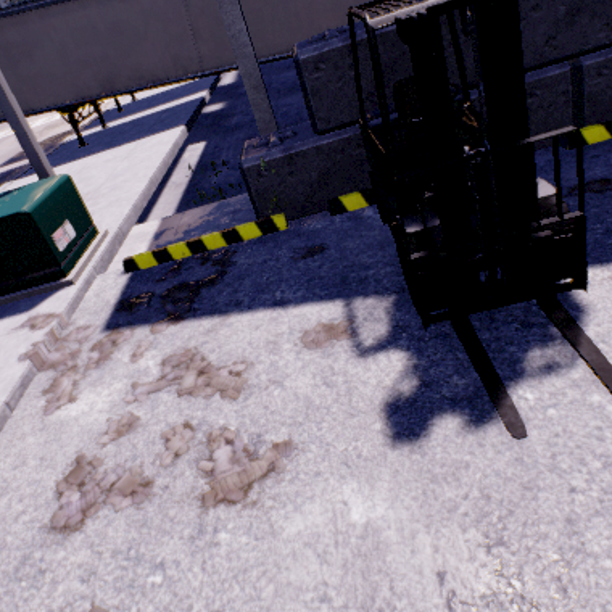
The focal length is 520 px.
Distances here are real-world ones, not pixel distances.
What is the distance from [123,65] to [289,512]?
14073 mm

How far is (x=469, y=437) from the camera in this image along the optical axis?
3201 millimetres

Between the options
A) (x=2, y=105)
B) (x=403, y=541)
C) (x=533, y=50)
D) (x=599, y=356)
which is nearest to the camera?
(x=403, y=541)

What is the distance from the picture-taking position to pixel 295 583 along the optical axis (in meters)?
2.77

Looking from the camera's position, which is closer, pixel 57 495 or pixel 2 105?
pixel 57 495

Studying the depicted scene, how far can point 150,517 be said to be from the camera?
10.9 ft

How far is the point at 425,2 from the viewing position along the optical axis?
3.54 m

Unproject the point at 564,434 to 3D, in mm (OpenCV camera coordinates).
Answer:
(1421, 689, 3058)

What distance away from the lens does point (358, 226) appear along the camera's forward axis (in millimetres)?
5809

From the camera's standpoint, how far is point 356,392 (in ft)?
12.3

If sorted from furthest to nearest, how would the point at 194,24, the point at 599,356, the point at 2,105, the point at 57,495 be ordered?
the point at 194,24 > the point at 2,105 > the point at 57,495 > the point at 599,356

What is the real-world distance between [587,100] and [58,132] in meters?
21.6

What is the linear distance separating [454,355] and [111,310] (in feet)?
12.7

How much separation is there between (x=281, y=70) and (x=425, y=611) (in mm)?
21265

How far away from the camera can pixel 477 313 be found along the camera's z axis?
4.07 m

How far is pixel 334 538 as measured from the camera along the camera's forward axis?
9.55 ft

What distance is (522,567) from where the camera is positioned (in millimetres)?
2569

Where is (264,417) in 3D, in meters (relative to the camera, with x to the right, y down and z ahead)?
(-0.31, 0.78, 3.77)

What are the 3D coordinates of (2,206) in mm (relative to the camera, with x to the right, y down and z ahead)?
(-3886, -1276, 6231)

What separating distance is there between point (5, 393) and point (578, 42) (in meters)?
6.89

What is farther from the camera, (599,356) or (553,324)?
(553,324)

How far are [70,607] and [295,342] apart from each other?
2321 millimetres
